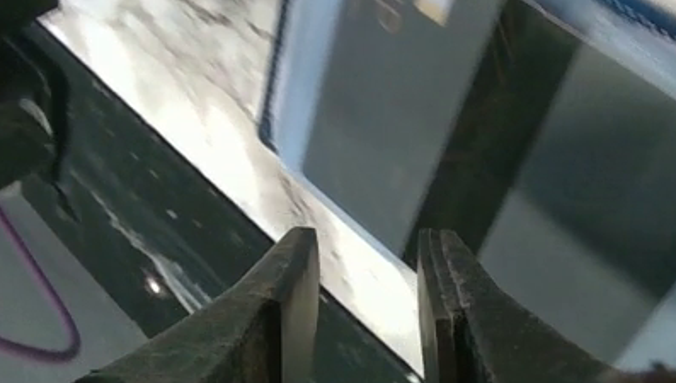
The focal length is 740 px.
- Taking 30 cm as the threshold, is the spot at (668, 218) beyond it from the camera? Answer yes or no.
- No.
- Is distance camera to the spot at (53, 249) smaller than 90 cm? Answer yes or no.
- Yes.
- Which is farther out, the spot at (595, 128) or the spot at (491, 237)?
- My answer is the spot at (491, 237).
- Estimate the distance between the camera and the spot at (82, 254). Round it.
- It's 41 cm away.
- At what distance from the camera does the spot at (661, 249) appear? Round it.
- Looks like 15 cm.
- How far does the spot at (491, 237) sit from the spot at (53, 249)? Round it.
- It's about 33 cm.
